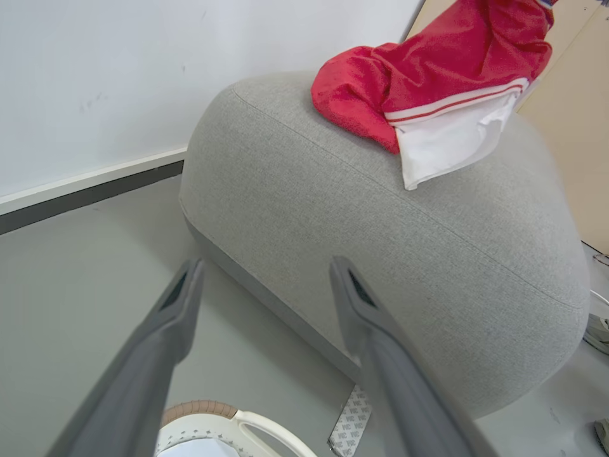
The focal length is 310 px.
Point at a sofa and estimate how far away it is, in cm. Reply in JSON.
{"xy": [393, 253], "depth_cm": 33.9}
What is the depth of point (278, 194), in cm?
39.1
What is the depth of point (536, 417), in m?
0.585
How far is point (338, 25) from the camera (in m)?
0.927
